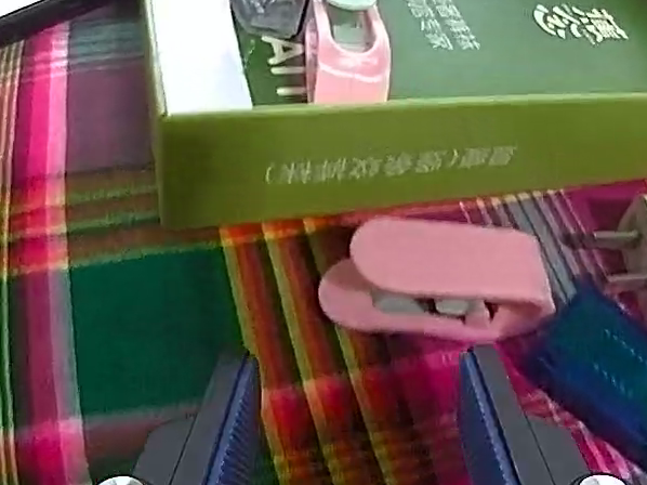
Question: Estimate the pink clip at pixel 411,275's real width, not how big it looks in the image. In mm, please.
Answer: about 25 millimeters

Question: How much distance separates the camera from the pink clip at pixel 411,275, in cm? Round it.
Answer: about 13 centimeters

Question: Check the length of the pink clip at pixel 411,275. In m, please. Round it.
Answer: about 0.05 meters

